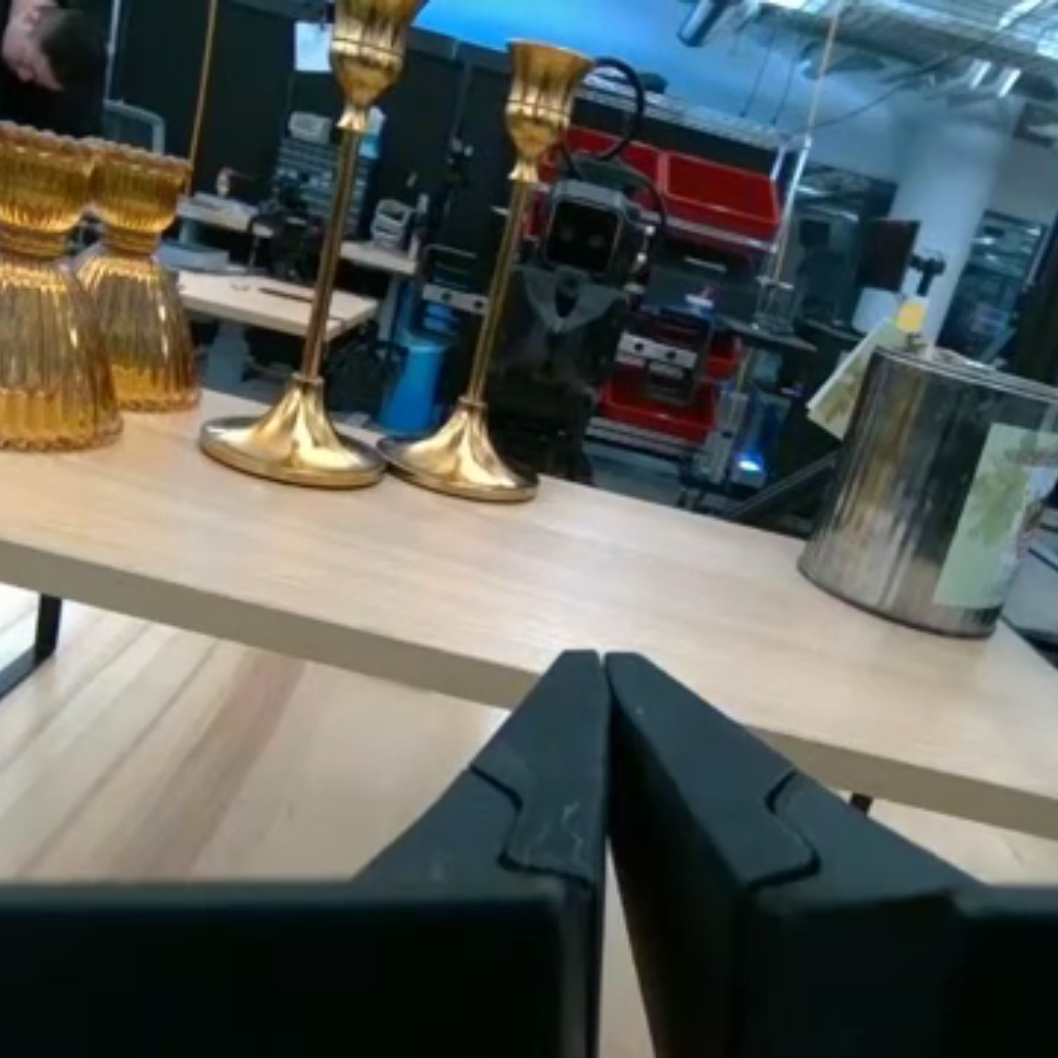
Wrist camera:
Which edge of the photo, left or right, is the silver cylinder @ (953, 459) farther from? left
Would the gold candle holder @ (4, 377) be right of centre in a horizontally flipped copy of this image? yes
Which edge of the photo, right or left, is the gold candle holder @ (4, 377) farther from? right
